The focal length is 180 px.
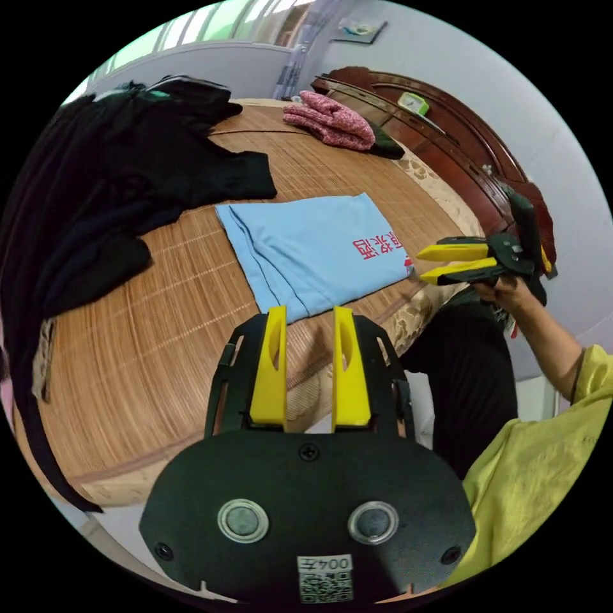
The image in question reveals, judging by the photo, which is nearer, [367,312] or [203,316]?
[203,316]

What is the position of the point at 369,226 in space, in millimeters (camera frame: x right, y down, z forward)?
(146, -204, 388)

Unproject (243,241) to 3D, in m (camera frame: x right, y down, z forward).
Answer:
(-0.107, -0.116, 0.274)

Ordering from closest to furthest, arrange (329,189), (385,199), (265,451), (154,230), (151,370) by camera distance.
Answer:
(265,451) < (151,370) < (154,230) < (329,189) < (385,199)

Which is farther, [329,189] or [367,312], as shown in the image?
[329,189]

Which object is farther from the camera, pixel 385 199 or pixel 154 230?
pixel 385 199

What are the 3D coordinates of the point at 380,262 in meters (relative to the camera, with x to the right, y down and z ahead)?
(0.151, -0.103, 0.350)

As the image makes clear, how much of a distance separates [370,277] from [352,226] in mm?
133

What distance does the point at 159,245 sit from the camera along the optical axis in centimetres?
24.2

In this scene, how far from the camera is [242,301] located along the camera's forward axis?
256mm

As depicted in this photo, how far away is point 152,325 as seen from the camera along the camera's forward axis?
0.648 feet

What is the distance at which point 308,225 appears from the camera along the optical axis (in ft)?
1.060

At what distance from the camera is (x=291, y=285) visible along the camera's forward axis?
263mm

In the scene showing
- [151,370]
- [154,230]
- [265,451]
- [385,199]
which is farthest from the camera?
[385,199]

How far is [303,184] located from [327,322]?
0.387 meters

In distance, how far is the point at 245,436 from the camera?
0.162 ft

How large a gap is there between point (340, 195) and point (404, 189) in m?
0.476

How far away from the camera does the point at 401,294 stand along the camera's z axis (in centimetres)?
36.1

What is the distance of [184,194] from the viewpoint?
0.876ft

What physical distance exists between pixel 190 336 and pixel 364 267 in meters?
0.316

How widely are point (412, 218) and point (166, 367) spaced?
0.789 meters

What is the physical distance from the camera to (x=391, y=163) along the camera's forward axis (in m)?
0.807

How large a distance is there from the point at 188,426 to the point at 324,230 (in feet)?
1.276
